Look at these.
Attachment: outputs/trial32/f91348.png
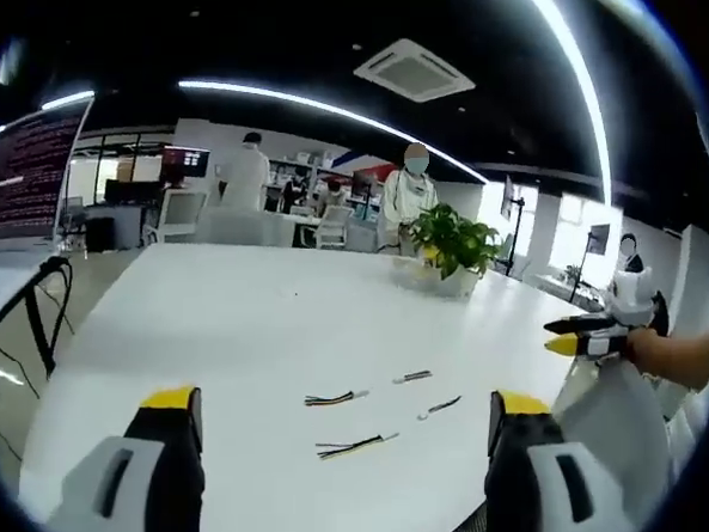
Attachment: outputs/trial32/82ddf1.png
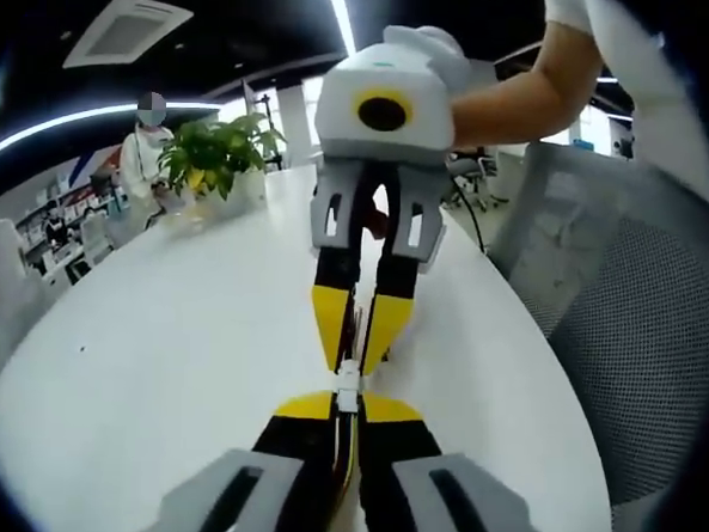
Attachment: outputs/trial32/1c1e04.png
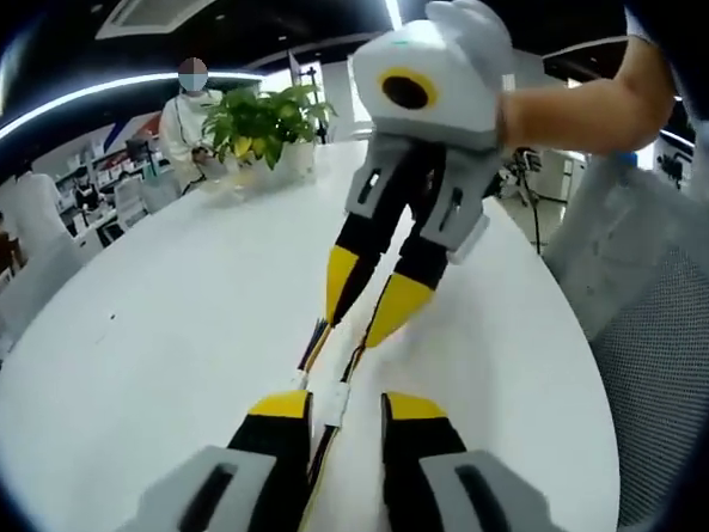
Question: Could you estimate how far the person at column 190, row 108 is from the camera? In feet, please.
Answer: 3.4ft

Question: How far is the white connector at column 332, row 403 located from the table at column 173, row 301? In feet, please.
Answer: 0.8ft

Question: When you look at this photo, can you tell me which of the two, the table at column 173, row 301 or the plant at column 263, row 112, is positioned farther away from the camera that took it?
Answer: the plant

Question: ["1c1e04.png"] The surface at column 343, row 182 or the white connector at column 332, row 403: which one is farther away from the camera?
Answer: the surface at column 343, row 182

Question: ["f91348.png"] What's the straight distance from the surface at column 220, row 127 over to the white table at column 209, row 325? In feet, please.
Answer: 19.0ft

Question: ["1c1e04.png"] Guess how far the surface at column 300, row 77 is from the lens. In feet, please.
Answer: 5.6ft

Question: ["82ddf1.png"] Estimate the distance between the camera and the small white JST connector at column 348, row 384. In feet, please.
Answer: 0.4ft

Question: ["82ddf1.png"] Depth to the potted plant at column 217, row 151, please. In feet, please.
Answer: 1.8ft

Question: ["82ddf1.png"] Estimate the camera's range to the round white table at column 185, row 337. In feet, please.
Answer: 0.7ft

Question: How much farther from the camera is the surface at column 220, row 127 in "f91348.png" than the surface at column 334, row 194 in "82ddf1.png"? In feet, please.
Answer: 14.0ft

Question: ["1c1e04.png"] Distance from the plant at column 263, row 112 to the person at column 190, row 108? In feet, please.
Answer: 3.4ft

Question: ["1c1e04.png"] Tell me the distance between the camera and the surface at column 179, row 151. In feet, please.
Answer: 3.5ft

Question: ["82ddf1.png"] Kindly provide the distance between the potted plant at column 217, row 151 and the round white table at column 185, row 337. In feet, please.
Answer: 1.8ft

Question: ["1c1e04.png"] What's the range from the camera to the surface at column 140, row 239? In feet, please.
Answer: 1.8ft

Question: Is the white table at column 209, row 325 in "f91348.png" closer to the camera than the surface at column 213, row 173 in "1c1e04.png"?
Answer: yes

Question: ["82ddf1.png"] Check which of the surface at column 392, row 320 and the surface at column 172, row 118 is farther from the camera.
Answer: the surface at column 172, row 118

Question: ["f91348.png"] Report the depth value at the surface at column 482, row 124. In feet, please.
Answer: 10.7ft

